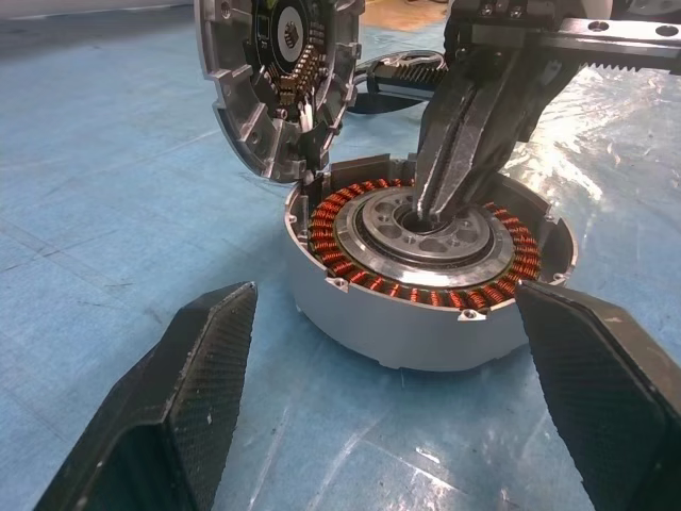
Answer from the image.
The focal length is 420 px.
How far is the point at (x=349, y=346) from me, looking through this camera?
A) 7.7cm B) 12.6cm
B)

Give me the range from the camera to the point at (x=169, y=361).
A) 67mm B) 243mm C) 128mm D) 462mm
A)

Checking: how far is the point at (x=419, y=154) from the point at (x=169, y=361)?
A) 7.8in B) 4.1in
B)

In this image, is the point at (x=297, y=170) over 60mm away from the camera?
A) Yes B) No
A)

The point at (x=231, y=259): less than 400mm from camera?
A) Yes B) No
A)

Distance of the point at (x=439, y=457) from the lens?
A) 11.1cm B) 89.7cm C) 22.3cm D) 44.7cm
A)

